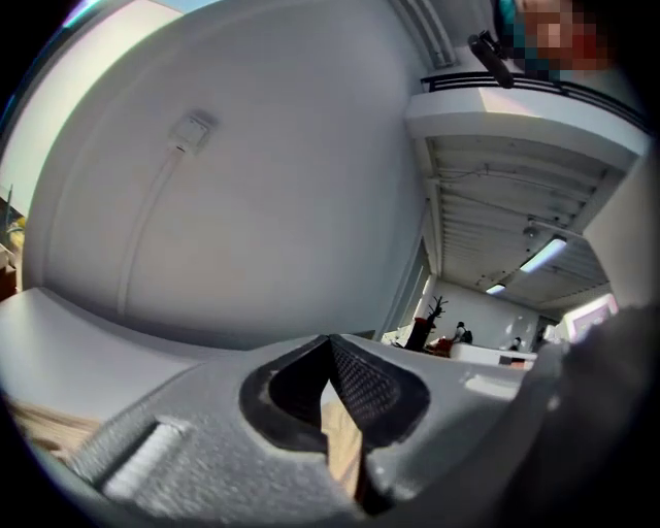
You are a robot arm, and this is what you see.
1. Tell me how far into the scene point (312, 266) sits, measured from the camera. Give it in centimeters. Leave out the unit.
64.1
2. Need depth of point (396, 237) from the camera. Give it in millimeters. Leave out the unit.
1222
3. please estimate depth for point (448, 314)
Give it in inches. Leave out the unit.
155.8
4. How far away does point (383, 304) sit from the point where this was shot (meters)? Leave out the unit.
1.414
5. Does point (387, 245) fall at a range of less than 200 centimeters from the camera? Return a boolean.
True
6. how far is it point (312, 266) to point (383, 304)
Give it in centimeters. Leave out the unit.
104.4
